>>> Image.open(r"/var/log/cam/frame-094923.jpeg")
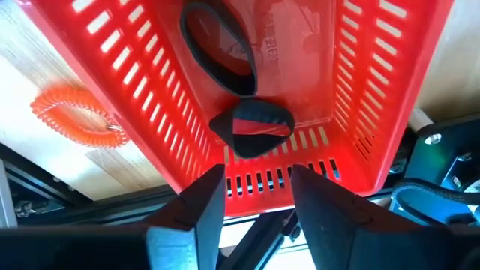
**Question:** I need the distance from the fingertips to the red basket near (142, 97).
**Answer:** 2.4 inches

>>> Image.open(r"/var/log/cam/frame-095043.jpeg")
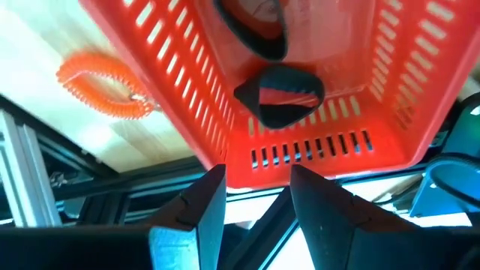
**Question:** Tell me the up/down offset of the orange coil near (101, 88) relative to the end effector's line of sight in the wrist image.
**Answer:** 1.1 inches up

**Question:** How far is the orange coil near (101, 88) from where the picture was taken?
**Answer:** 6.4 inches

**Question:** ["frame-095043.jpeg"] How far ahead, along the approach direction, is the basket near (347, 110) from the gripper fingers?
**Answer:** 2.3 inches

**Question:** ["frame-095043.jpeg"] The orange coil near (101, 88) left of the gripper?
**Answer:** yep

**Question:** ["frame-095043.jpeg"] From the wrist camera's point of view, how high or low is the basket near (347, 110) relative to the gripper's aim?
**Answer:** 0.5 inches up

